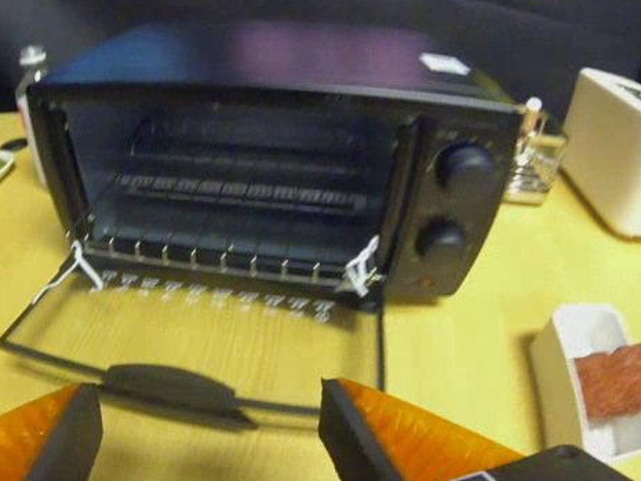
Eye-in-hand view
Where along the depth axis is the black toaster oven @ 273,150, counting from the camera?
That's 16.6 in.

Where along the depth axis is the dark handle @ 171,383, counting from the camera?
That's 10.2 in.

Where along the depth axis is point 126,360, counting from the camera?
That's 11.3 in.

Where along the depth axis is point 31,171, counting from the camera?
That's 20.0 in.

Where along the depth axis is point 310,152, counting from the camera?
That's 16.6 in.

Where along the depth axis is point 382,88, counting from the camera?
That's 10.0 in.

